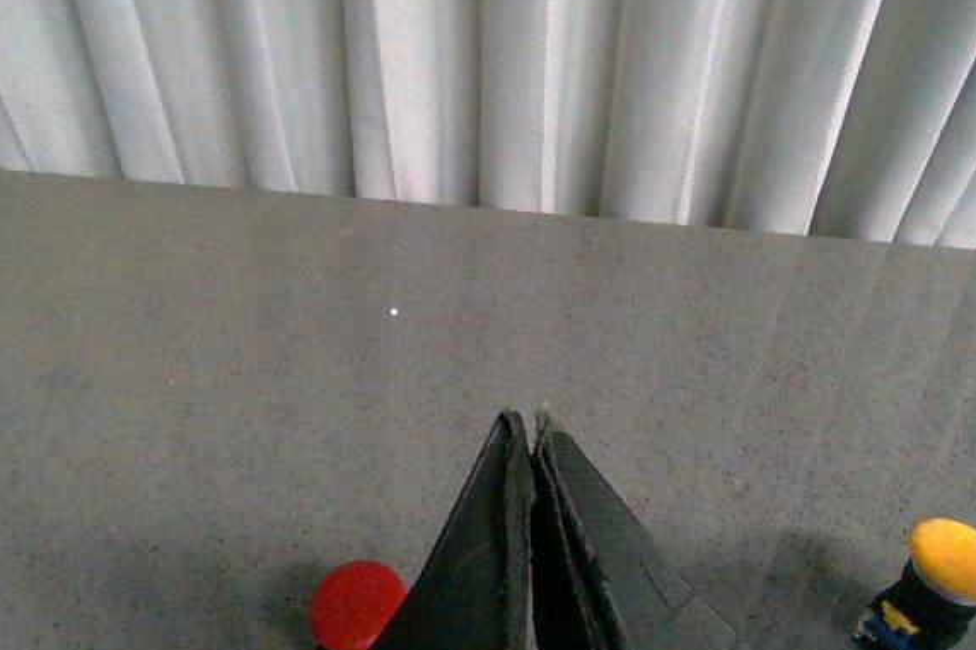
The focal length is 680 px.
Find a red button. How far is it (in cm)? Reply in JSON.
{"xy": [357, 606], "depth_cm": 23.7}
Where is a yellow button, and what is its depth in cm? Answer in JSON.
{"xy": [958, 557], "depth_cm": 27.7}
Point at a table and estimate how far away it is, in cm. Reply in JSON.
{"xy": [174, 350], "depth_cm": 50.4}
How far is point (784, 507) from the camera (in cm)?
38.5
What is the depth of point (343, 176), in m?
0.717
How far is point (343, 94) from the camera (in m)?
0.666
